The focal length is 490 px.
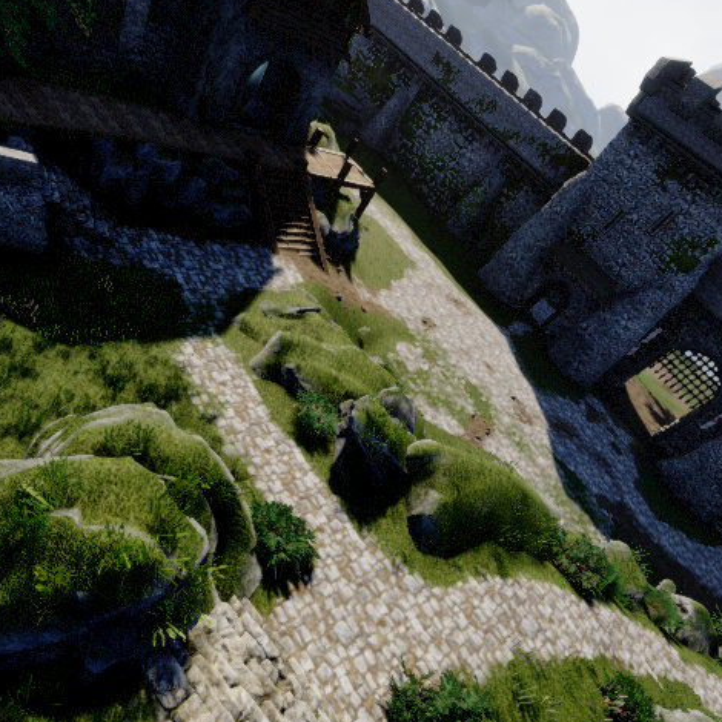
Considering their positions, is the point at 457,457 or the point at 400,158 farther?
the point at 400,158

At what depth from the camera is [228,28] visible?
2077 cm

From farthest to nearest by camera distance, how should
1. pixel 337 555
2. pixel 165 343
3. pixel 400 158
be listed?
pixel 400 158 → pixel 165 343 → pixel 337 555

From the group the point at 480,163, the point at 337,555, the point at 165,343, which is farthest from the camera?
the point at 480,163

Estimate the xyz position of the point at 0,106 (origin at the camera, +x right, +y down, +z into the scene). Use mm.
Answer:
(-11865, -8304, 15735)

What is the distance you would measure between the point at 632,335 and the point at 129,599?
36.9m

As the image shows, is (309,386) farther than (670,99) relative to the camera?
No

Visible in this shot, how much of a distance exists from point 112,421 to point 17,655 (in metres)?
4.66

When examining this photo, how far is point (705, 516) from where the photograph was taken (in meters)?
33.8

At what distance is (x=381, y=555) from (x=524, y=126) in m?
39.1

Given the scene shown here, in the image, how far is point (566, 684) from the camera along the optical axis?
13.3 m

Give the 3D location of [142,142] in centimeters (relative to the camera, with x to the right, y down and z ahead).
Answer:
(-860, -846, 1912)

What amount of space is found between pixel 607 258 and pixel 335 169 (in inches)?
805

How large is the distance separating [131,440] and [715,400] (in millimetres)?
39086

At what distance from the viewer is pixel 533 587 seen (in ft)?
51.4

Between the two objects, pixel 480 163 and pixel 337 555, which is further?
pixel 480 163

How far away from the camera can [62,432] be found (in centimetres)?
925

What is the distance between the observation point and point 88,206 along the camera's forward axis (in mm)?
16645

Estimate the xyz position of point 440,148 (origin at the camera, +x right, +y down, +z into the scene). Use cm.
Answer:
(690, -1918, 4755)

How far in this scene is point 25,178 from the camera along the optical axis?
1405 centimetres

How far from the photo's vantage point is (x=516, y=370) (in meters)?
33.3

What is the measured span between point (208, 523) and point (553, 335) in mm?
35094

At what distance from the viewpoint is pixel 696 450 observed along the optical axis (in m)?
34.3
